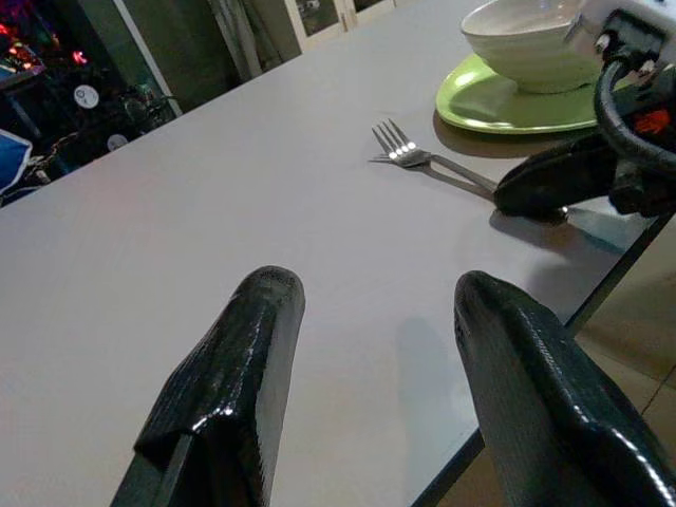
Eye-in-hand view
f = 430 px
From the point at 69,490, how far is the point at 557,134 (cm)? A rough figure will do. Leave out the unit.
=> 37
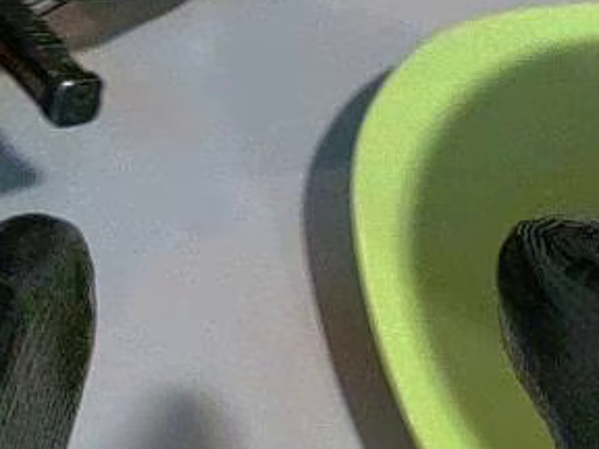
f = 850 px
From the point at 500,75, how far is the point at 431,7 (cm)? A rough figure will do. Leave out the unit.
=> 4
